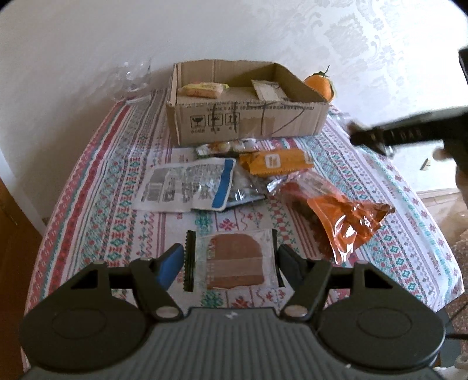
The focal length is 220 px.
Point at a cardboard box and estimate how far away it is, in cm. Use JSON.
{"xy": [236, 115], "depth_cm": 29.1}
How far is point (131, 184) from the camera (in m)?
0.258
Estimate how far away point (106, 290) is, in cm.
6.4
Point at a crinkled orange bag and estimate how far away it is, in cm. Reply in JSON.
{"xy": [350, 223], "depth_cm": 20.8}
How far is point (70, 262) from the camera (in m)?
0.174
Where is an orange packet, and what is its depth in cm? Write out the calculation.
Position in the image: (278, 161)
Opposite edges: (274, 149), (278, 175)
Apparent span = √((278 - 274)² + (175 - 149)²) = 26 px
True span ≈ 2.8 cm
Depth = focal length × true span / apparent span = 220 × 2.8 / 26 = 23.7 cm
